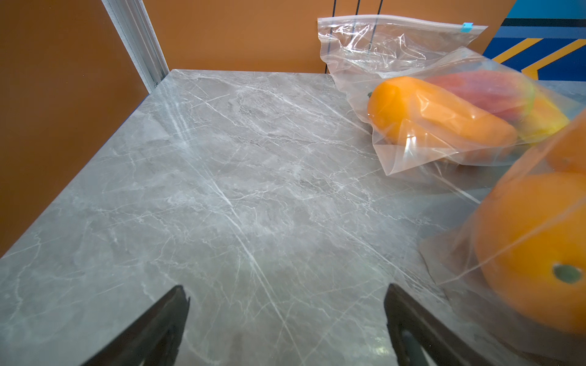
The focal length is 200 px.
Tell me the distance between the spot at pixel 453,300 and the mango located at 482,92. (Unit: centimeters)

20.8 centimetres.

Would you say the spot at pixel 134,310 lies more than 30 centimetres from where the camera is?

No.

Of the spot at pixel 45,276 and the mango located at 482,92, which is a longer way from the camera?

The mango located at 482,92.

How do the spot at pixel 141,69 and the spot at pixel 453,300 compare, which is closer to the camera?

The spot at pixel 453,300.

